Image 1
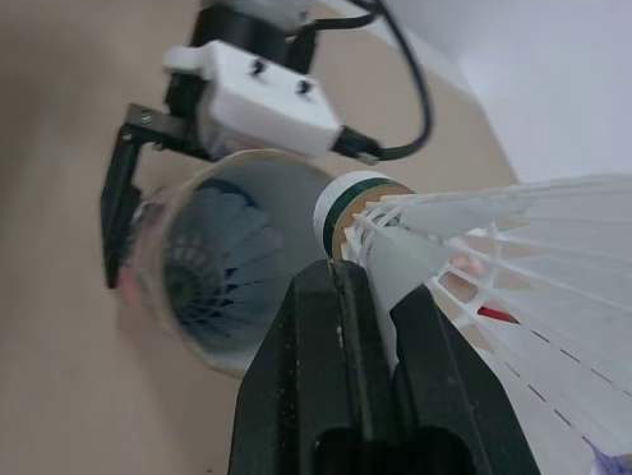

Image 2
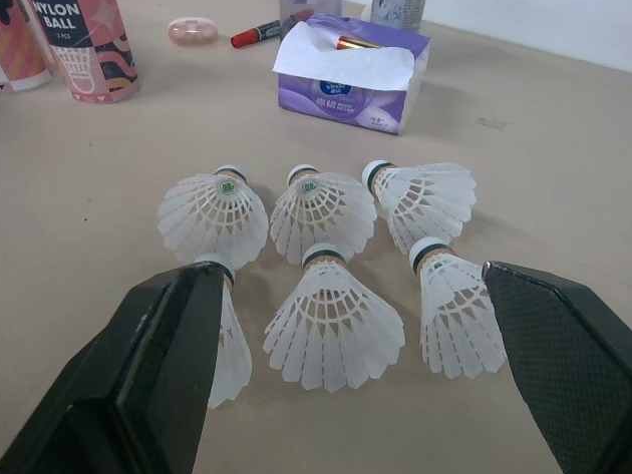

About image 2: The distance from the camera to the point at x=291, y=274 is 23.2 centimeters.
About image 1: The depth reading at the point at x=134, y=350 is 24.4 centimeters.
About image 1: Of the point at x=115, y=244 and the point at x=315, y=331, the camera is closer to the point at x=315, y=331.
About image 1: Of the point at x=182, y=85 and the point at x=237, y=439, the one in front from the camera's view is the point at x=237, y=439.
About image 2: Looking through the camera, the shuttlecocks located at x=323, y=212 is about 24.4 centimeters away.
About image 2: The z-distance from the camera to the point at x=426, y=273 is 20.5 centimeters.
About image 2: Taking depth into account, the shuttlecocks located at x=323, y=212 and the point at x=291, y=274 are 4.4 centimeters apart.
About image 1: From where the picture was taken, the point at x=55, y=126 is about 28.6 centimeters away.
